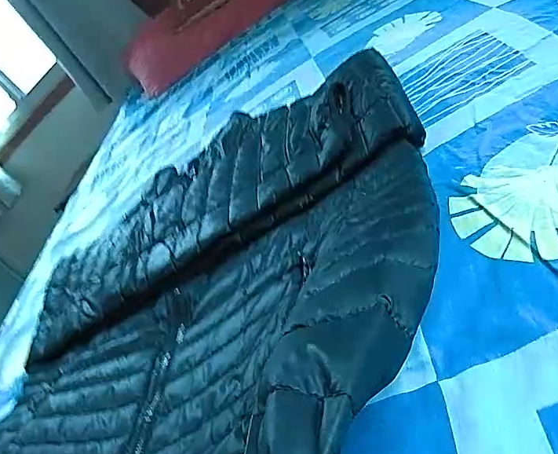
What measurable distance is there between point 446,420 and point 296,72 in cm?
67.9

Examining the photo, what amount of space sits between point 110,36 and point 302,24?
1.19 metres

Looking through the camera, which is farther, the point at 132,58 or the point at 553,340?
the point at 132,58

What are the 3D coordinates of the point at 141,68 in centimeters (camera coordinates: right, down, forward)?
(-51.3, -61.2, 171.7)

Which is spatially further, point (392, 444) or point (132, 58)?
point (132, 58)

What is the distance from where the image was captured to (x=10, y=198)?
2274 millimetres

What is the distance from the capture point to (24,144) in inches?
88.68

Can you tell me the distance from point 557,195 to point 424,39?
37.6cm

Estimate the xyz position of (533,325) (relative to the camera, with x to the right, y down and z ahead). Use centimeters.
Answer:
(13.2, 4.7, 22.2)

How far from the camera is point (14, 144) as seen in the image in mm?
2253

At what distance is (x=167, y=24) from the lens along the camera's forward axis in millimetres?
1660

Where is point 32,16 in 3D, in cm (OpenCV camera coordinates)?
(-105.3, -95.6, 176.9)

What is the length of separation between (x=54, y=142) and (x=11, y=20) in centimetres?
70.6

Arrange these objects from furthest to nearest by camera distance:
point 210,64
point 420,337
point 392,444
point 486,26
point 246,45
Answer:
point 210,64
point 246,45
point 486,26
point 420,337
point 392,444

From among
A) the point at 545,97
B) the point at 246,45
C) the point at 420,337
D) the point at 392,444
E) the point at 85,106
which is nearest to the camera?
the point at 392,444

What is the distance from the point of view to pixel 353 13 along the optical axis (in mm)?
851

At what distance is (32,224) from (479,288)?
2.71 meters

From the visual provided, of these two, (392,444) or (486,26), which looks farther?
(486,26)

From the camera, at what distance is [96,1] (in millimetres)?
1796

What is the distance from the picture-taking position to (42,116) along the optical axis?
2.18m

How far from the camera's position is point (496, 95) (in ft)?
1.28

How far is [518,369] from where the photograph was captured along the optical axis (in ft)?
0.69

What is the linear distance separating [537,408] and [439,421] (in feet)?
0.17
